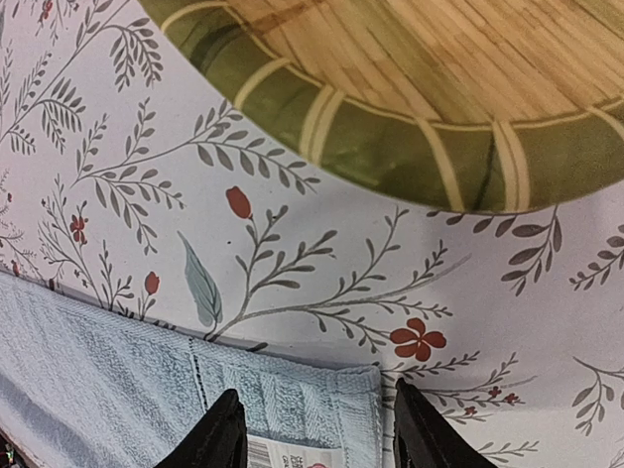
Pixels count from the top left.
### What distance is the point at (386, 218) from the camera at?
8.3 cm

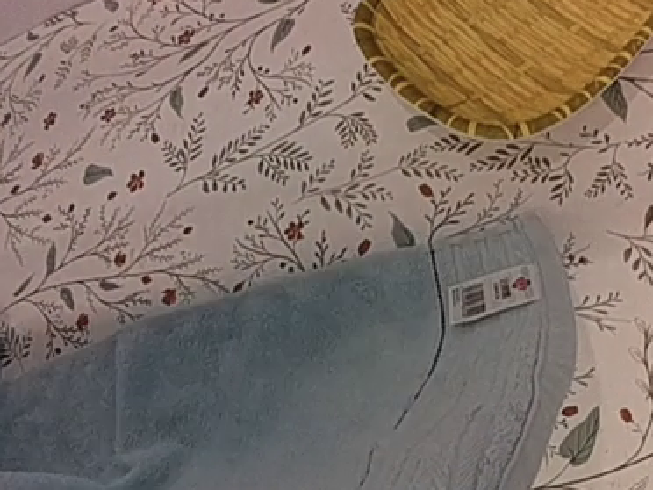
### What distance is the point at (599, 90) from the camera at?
30.5 cm

